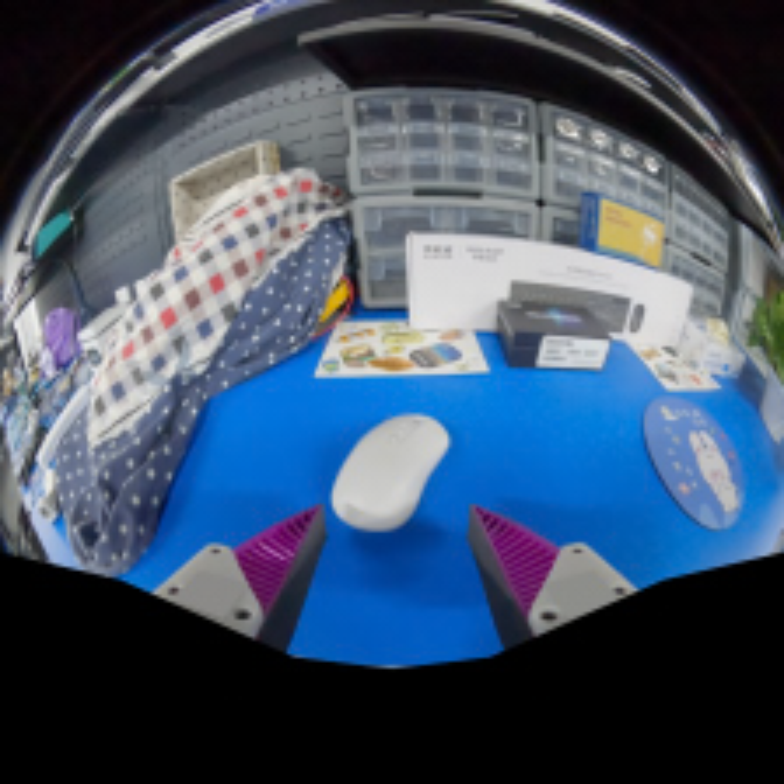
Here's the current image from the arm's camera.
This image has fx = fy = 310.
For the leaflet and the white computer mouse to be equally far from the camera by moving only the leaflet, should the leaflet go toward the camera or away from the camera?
toward the camera
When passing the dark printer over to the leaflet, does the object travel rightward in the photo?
no
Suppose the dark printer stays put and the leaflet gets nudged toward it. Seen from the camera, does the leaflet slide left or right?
right
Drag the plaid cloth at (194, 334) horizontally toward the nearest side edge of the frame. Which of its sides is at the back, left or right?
right
